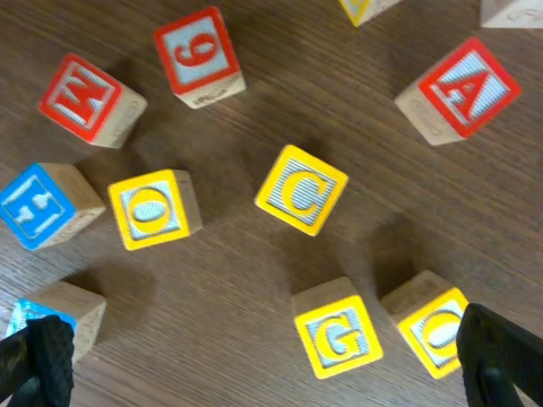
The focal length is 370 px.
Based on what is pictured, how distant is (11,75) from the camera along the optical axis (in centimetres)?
18.8

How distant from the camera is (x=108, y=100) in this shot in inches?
6.11

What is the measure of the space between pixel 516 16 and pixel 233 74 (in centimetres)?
13.0

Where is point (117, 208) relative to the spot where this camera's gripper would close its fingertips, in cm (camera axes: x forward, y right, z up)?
(6.2, -6.2, 3.2)

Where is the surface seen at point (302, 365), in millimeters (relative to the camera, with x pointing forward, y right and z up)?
(192, 16, -85)

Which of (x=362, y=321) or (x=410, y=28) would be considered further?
(x=410, y=28)

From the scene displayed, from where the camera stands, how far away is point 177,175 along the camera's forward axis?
0.529ft

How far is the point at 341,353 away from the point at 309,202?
0.067 metres

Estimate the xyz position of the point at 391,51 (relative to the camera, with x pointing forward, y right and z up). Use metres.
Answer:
(0.181, 0.059, 0.074)

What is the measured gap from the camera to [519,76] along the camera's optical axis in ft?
0.598

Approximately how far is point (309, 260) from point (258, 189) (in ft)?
0.146

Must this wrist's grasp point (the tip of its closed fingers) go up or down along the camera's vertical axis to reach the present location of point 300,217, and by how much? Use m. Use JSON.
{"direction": "up", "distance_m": 0.028}

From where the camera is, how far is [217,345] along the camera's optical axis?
0.633 ft

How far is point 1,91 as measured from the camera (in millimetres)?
188

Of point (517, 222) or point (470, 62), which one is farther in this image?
point (517, 222)

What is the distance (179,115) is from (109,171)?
0.047 meters

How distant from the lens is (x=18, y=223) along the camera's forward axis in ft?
0.519

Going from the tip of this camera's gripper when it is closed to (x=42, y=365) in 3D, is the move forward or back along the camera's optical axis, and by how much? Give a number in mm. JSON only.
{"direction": "back", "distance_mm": 21}

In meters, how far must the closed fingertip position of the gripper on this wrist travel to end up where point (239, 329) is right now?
0.103

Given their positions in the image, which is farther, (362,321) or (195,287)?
(195,287)

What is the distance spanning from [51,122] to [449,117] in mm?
191

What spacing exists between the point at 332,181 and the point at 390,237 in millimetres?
53

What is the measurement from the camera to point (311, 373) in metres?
0.193

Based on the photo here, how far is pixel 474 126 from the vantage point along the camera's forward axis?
0.152 metres

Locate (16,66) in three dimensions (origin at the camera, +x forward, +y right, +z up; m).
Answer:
(0.187, -0.136, 0.073)
